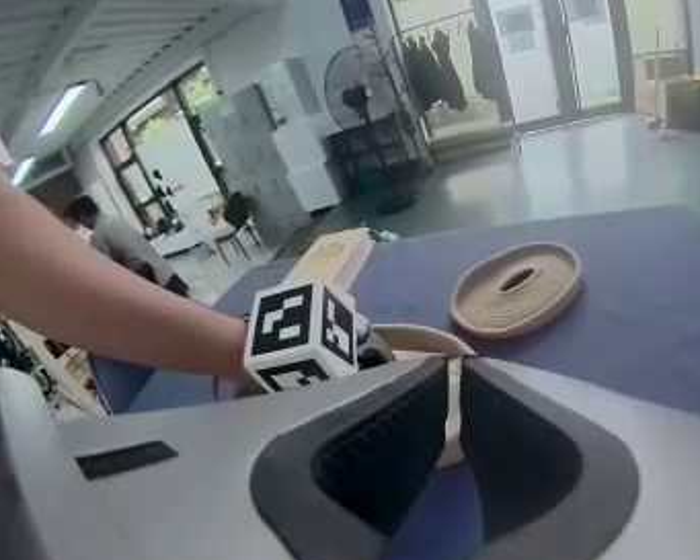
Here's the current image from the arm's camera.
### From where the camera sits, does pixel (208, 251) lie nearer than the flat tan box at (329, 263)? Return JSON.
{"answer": false}

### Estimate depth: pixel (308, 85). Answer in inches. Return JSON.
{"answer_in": 121.6}

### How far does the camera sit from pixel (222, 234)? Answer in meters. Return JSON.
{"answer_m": 3.983}

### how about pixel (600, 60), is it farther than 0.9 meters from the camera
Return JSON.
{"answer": true}

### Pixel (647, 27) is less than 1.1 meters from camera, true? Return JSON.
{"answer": false}

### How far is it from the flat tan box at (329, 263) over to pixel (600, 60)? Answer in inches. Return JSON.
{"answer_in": 151.3}

